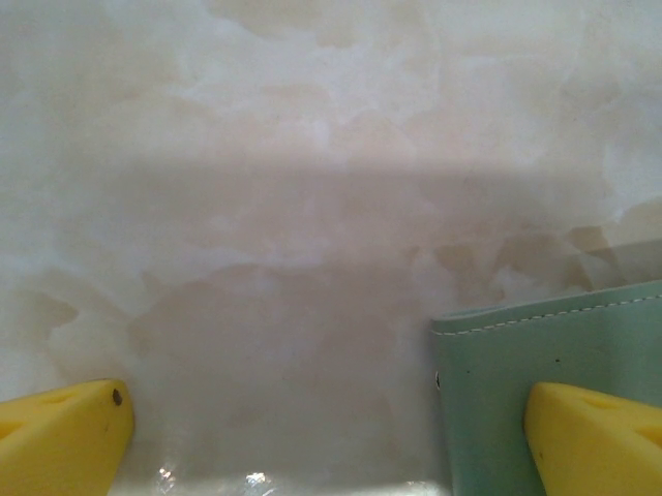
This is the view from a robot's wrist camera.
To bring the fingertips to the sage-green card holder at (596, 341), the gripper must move 62 mm to the right, 13 mm up and 5 mm forward.
